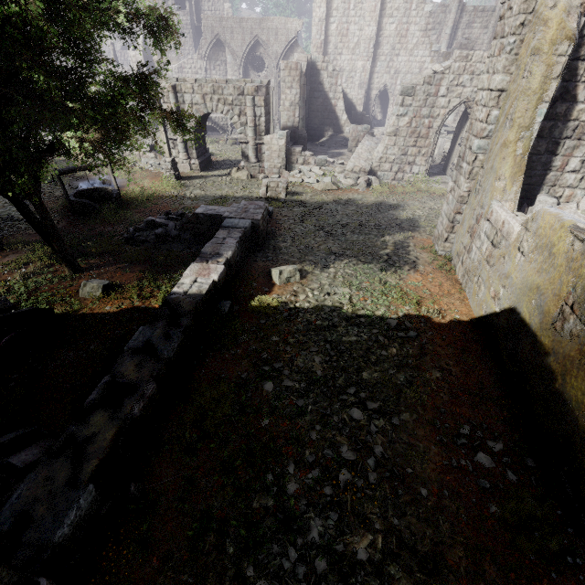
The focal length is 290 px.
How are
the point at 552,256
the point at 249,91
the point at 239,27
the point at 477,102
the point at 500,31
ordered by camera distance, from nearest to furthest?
1. the point at 552,256
2. the point at 500,31
3. the point at 477,102
4. the point at 249,91
5. the point at 239,27

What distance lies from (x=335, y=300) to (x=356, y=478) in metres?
4.44

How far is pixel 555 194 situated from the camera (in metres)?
8.77

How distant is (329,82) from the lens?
23.7m

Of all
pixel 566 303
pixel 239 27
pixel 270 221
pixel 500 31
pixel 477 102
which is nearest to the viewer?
pixel 566 303

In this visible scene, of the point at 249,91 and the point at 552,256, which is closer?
the point at 552,256

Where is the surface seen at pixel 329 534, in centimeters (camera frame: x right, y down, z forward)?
(47, 308, 372)

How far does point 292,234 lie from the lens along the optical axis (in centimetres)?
1150

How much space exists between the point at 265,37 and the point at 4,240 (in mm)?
32251

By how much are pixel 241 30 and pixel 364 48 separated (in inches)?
496

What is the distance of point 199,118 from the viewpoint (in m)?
6.73

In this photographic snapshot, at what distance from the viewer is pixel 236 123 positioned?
17375mm

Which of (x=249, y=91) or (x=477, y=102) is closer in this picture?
(x=477, y=102)

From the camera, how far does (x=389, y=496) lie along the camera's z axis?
4078mm

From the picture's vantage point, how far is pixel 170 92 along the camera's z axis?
54.7ft

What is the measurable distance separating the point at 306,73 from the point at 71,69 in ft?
69.0

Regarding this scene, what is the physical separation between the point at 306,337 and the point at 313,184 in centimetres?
1301

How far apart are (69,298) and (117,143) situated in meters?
4.46

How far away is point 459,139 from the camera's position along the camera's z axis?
16766 mm

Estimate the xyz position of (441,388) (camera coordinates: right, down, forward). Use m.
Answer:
(2.84, 1.85, 5.60)

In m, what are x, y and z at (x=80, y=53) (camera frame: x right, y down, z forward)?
(-4.85, -5.48, 6.70)

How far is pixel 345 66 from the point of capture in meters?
30.7

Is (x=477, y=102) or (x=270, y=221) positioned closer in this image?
(x=477, y=102)
